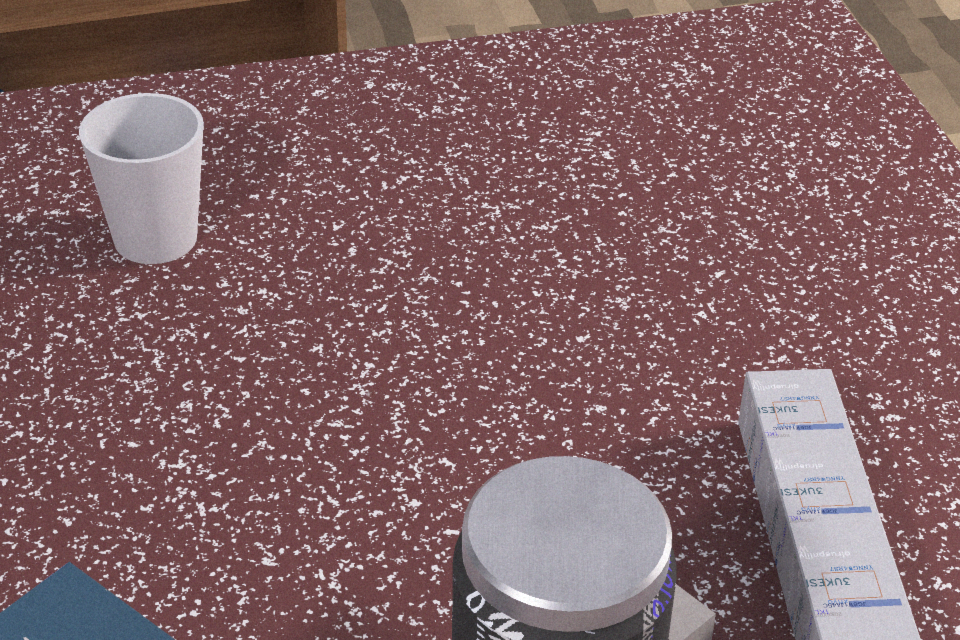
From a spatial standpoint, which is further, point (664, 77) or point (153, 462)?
point (664, 77)

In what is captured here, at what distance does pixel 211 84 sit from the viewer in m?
1.15

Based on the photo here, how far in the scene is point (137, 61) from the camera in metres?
2.47

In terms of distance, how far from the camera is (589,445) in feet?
2.95

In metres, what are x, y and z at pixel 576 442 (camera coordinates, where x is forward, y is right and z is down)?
(0.901, 0.049, 0.062)

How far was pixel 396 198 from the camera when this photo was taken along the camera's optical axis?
1.06m

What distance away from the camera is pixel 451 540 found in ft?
2.79

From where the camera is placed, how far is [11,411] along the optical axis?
91.1 centimetres

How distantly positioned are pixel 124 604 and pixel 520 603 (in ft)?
0.45

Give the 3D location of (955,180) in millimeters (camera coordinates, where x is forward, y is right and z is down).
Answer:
(1080, 289, -85)

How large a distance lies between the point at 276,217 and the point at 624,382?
0.24m

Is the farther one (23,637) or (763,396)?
(763,396)

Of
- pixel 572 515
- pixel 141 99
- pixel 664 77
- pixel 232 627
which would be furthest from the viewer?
pixel 664 77

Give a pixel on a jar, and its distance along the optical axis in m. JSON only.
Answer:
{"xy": [563, 556], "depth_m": 0.637}

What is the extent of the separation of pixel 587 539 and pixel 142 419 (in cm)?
34.0

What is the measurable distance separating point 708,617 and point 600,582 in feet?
0.57

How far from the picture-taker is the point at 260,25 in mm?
2493

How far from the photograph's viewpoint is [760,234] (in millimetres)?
1036
